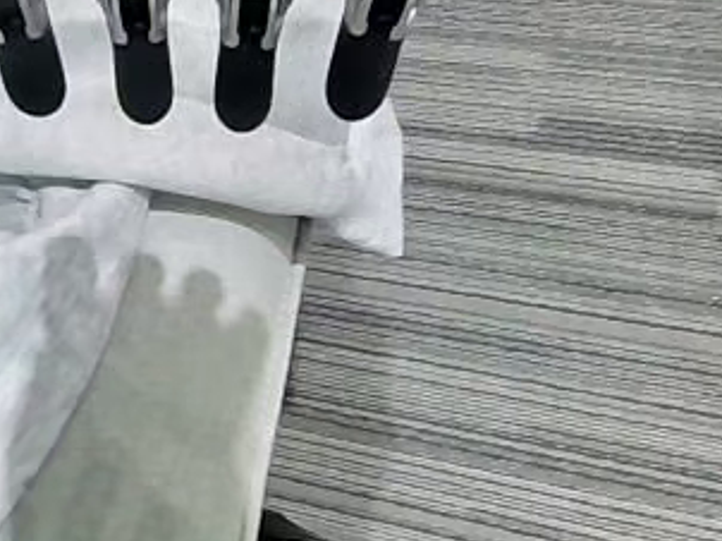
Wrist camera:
Tell me if the surface at column 651, row 456 is beyond 32cm from the camera.
Answer: yes
Could you estimate how far the surface at column 419, row 163 is from the camera?
Answer: roughly 69.5cm
the depth at the surface at column 436, row 314?
Answer: roughly 66.6cm
Work out how far the surface at column 412, row 391 is from the camera's viewpoint.
Answer: roughly 65.0cm
If I'm looking through this camera, how far away is the surface at column 553, row 432?
Answer: roughly 64.7cm
Are the camera and the surface at column 668, row 451 separated by more than 32cm?
Answer: yes
